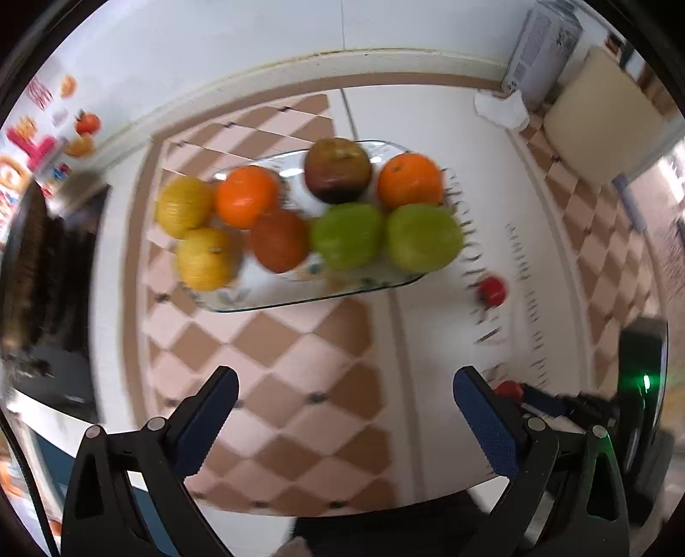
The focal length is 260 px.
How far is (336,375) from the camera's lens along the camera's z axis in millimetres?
236

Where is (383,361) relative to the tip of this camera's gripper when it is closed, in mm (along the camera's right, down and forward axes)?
(37, 31, 108)

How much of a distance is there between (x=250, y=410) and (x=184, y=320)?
0.121 m

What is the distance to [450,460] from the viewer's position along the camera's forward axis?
8.38 inches

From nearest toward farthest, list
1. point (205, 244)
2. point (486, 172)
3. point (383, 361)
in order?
point (205, 244), point (383, 361), point (486, 172)

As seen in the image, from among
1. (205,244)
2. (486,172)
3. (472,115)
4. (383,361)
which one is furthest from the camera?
(472,115)

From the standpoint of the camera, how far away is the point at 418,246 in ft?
0.624

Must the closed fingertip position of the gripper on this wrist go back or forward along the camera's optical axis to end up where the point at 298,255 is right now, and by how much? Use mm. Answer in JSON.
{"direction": "forward", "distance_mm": 83}

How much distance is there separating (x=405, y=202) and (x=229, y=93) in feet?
1.085

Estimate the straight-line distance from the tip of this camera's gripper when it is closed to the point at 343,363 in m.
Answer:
0.113

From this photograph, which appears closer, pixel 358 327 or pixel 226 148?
pixel 358 327

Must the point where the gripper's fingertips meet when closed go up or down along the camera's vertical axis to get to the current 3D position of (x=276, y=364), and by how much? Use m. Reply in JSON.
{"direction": "down", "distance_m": 0.036}

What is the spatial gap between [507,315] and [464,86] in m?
0.398

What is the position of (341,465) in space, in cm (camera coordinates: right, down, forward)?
(-0.3, 17.1, 21.6)

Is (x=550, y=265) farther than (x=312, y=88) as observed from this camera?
No

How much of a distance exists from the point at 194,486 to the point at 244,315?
22.3 centimetres

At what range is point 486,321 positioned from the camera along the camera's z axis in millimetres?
243

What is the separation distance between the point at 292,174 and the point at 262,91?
0.198 meters

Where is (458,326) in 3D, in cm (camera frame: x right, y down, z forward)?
(11.4, 3.6, 24.3)

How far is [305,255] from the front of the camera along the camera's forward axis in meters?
0.219

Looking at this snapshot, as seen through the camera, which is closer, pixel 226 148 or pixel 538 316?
pixel 538 316

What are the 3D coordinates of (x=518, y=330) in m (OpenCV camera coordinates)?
(0.191, 0.044, 0.240)

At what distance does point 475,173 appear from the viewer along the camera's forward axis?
0.283 metres

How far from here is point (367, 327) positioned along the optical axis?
9.67 inches

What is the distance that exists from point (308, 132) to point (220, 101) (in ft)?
0.558

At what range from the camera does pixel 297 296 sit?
0.238 m

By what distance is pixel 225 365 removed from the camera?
0.239 meters
